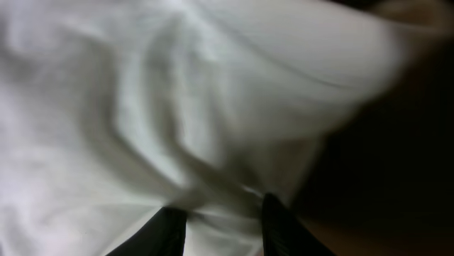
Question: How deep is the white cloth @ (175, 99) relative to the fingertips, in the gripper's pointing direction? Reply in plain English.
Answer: The forward distance from the fingertips along the approach axis to the white cloth @ (175, 99) is 0.7 in.

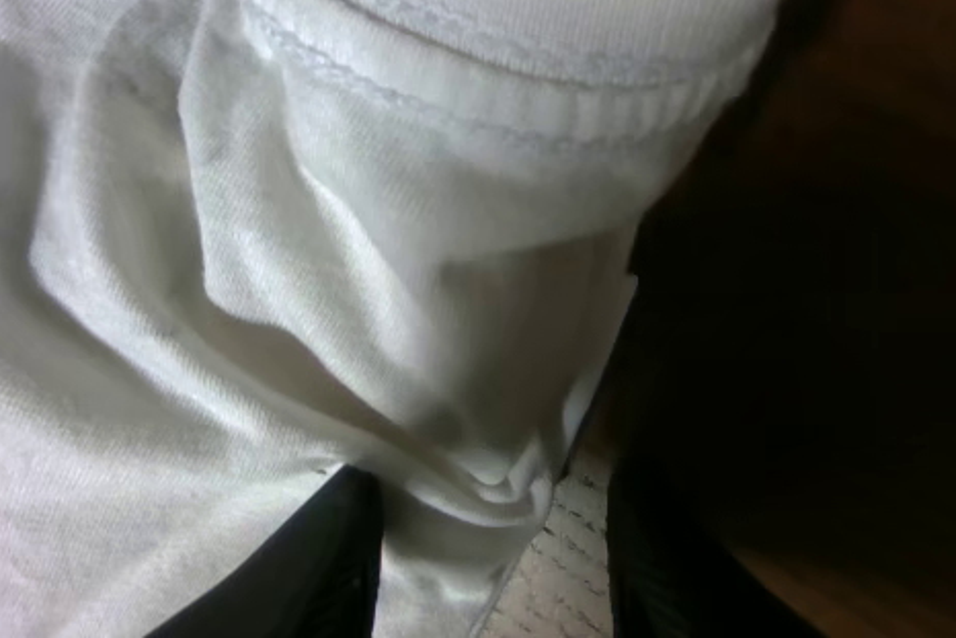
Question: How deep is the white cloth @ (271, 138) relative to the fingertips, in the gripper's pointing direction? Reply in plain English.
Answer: The forward distance from the fingertips along the approach axis to the white cloth @ (271, 138) is 0.8 in.

